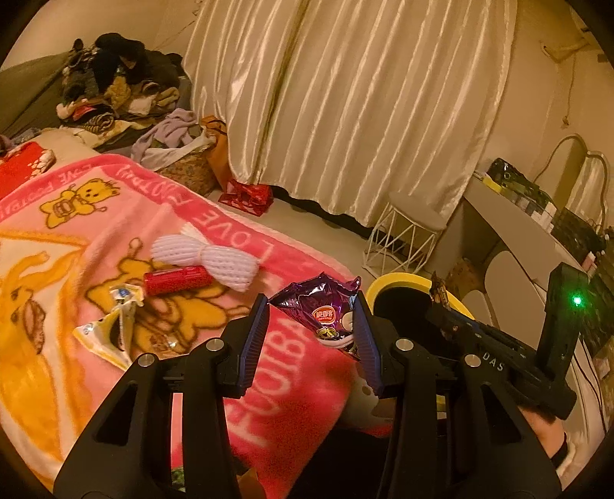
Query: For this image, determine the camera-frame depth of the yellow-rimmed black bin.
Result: The yellow-rimmed black bin sits 413 millimeters from the camera.
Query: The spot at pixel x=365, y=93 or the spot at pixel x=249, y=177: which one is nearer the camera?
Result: Between the spot at pixel x=249, y=177 and the spot at pixel x=365, y=93, the nearer to the camera turns out to be the spot at pixel x=365, y=93.
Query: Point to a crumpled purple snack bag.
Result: x=321, y=307
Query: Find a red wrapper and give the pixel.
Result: x=177, y=276
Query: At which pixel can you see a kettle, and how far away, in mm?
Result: This image doesn't seem to have a kettle in it.
